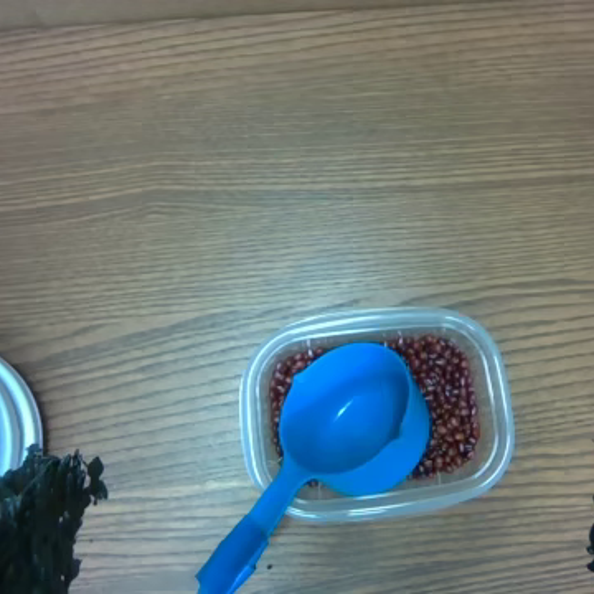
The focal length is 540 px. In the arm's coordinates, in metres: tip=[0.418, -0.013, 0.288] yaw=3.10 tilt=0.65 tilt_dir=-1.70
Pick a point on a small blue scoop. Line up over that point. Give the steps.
Small blue scoop: pixel (355, 418)
Where the gripper would land: (323, 437)
Gap right in the image ≈ 0.017 m
Gap up in the image ≈ 0.011 m
Image right, in the arm's axes = (cos(yaw), sin(yaw)) = (cos(3.10), sin(3.10)) = (-0.999, 0.042)
Image up, in the arm's axes = (-sin(yaw), cos(yaw)) = (-0.042, -0.999)
Move = gap right × image right + gap up × image up = 0.017 × (-0.999, 0.042) + 0.011 × (-0.042, -0.999) = (-0.017, -0.010) m
Target = tip + move = (0.418, -0.013) + (-0.017, -0.010) = (0.401, -0.023) m
Length of the move = √((-0.017)² + (-0.010)²) = 0.01972 m
Lined up already (within 0.02 m)? 0.01972 < 0.02, so yes
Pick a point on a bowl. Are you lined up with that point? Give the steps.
Bowl: pixel (421, 495)
Where the gripper would land: (323, 437)
Gap right in the image ≈ 0.057 m
Gap up in the image ≈ -0.034 m
Image right, in the arm's axes = (cos(yaw), sin(yaw)) = (cos(3.10), sin(3.10)) = (-0.999, 0.042)
Image up, in the arm's axes = (-sin(yaw), cos(yaw)) = (-0.042, -0.999)
Move = gap right × image right + gap up × image up = 0.057 × (-0.999, 0.042) + (-0.034) × (-0.042, -0.999) = (-0.056, 0.036) m
Target = tip + move = (0.418, -0.013) + (-0.056, 0.036) = (0.362, 0.023) m
Length of the move = √((-0.056)² + 0.036²) = 0.067 m
Lined up (within 0.02 m)? 0.067 ≥ 0.02, so no
